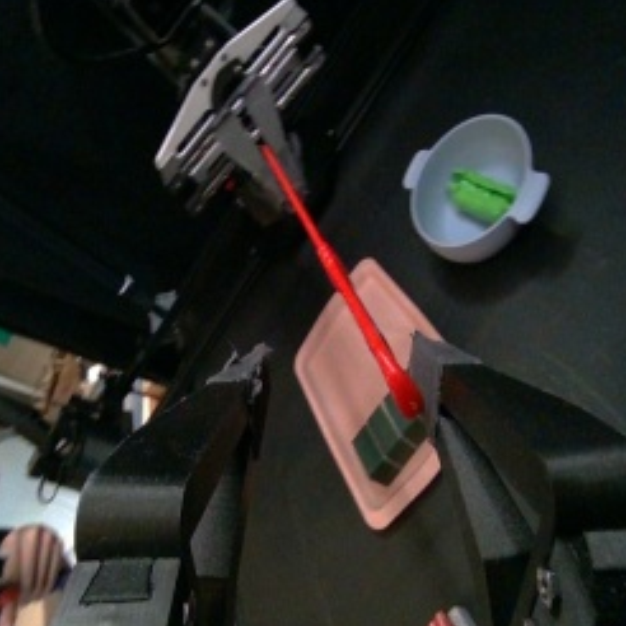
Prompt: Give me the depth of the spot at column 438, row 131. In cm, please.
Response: ~55.8cm.

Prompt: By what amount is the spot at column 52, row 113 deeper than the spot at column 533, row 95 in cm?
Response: ~11.8cm.

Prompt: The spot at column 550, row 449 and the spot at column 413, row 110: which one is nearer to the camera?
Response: The spot at column 550, row 449.

